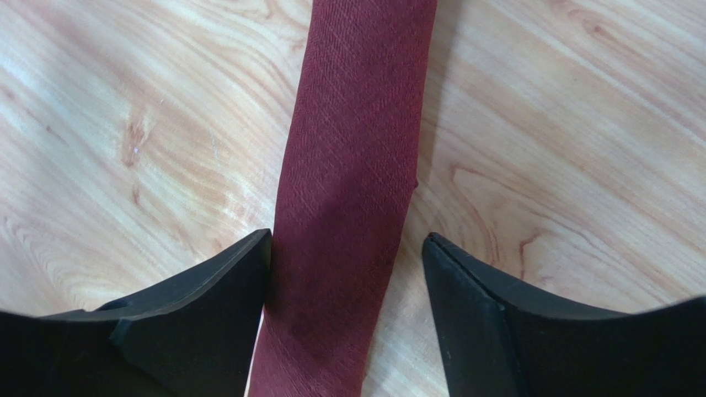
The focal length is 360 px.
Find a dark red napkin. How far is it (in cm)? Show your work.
Pixel: (349, 167)
Edges: (279, 188), (407, 207)
Apparent size = √((407 − 279)² + (207 − 188)²) = 129 px
True size ≈ 5.0 cm
Depth = focal length × true size / apparent size = 360 × 5.0 / 129 = 14.0 cm
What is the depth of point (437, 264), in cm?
12.7
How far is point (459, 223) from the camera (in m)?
0.148
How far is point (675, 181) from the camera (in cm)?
12.2
